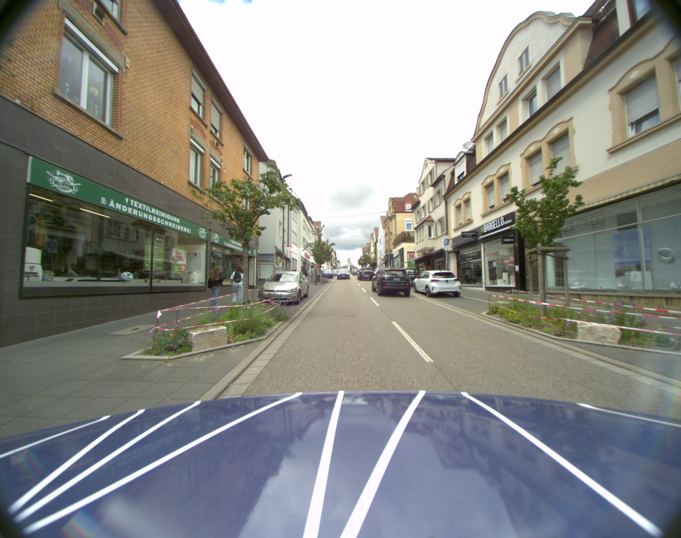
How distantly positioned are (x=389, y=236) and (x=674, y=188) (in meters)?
38.9

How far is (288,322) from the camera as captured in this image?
7.38 meters

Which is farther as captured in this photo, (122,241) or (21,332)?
(122,241)

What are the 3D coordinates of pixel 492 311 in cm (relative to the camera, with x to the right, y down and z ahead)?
(500, 132, 793)

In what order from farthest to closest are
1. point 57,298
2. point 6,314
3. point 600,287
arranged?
point 600,287 → point 57,298 → point 6,314

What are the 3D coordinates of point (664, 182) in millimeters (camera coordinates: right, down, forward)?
(9118, -2521, 6748)

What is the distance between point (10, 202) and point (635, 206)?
53.5 ft

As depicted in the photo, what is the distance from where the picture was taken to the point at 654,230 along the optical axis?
299 inches

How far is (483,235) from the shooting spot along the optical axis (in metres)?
15.7

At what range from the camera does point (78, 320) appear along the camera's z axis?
5.73 metres

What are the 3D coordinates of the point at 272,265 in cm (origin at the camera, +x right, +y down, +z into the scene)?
(-609, -55, 2103)

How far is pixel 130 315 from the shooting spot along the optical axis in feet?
23.4

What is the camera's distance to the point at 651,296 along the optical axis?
7.14m

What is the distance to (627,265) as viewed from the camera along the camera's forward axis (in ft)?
27.1

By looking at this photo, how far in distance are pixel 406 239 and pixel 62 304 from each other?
118ft

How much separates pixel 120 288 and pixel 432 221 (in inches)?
936

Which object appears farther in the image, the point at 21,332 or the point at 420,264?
the point at 420,264

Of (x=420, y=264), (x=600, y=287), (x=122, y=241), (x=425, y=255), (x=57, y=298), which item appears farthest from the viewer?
(x=420, y=264)

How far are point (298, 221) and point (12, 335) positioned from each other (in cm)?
3056

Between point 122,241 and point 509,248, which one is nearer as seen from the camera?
point 122,241

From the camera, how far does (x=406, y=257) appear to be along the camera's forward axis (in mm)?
37007

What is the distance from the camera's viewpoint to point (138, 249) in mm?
8955

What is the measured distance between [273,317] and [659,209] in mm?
12454
